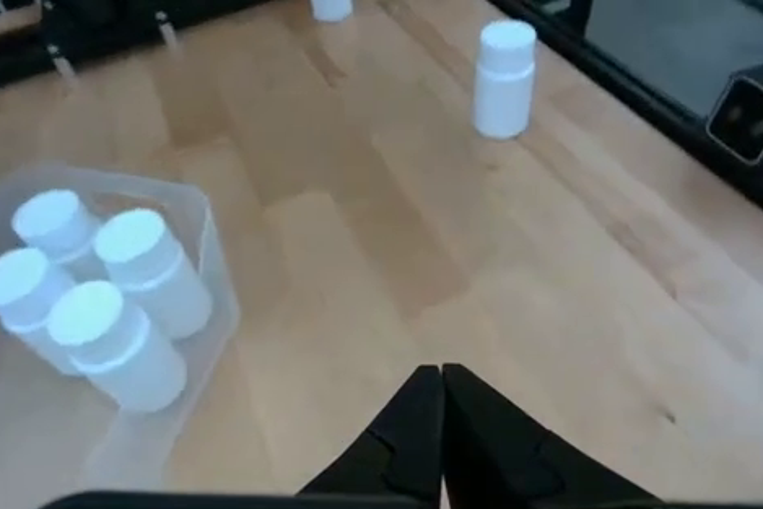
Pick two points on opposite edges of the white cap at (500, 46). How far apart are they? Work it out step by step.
Actual size ≈ 3.4 cm
Edges: (480, 46), (534, 46)
Apparent size = 534 - 480 = 54 px
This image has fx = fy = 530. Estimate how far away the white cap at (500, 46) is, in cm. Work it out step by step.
Distance from the camera = focal length × actual size / apparent size = 530 × 3.4 / 54 = 33.4 cm
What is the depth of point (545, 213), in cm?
34.0
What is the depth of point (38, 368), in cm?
31.0
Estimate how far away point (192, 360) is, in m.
0.301
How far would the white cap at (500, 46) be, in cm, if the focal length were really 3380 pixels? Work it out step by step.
Distance from the camera = focal length × actual size / apparent size = 3380 × 3.4 / 54 = 212.8 cm
